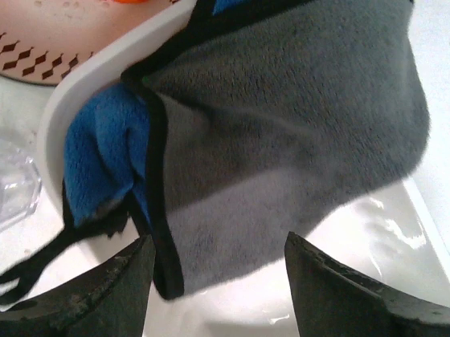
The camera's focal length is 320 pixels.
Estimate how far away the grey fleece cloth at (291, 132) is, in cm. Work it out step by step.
Actual size: about 13.0 cm
Endpoints: (147, 182), (421, 88)
Apparent size = sqrt((421 - 147)^2 + (182 - 88)^2) = 290 px
Distance from the camera = focal length * actual size / apparent size = 320 * 13.0 / 290 = 14.3 cm
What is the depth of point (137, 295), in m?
0.112
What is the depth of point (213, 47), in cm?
14.5
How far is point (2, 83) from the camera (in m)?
0.220
